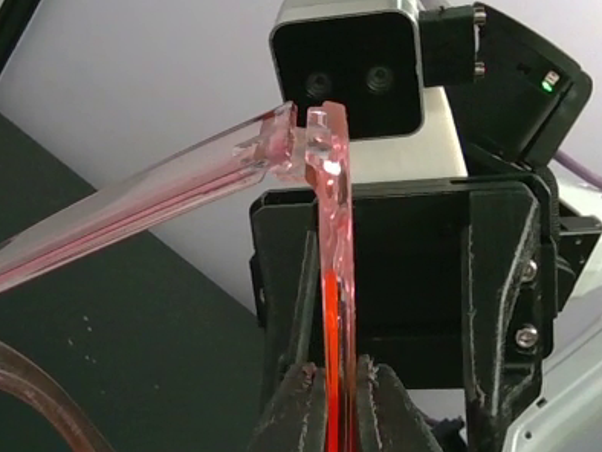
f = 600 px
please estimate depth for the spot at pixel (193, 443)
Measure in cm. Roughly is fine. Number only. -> 54
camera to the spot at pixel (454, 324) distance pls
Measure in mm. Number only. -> 198
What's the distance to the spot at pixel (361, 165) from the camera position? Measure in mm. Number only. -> 199
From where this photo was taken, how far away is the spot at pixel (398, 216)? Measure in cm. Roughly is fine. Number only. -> 19
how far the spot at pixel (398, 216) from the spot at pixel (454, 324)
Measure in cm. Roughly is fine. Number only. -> 4
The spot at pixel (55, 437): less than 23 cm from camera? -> No.
